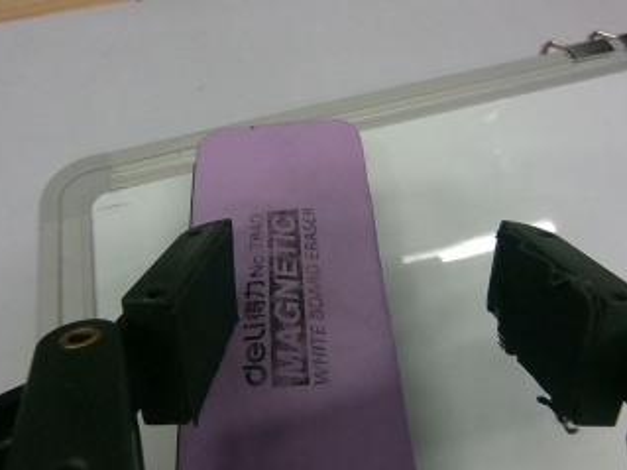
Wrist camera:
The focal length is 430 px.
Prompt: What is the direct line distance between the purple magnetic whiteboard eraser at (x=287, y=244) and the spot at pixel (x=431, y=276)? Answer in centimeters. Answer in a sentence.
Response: The segment joining the purple magnetic whiteboard eraser at (x=287, y=244) and the spot at pixel (x=431, y=276) has a length of 5.0 centimeters.

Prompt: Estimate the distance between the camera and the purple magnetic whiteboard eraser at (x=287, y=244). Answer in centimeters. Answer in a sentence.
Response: The purple magnetic whiteboard eraser at (x=287, y=244) appears at a camera distance of 11.8 centimeters.

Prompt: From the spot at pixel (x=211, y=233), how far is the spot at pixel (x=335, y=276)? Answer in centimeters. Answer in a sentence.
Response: The 3D distance between the spot at pixel (x=211, y=233) and the spot at pixel (x=335, y=276) comes to 3.7 centimeters.

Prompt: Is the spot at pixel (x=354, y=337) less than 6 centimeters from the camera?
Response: No.

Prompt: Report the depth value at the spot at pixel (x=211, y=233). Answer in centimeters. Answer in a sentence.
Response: The camera sees the spot at pixel (x=211, y=233) at a depth of 8.9 centimeters.

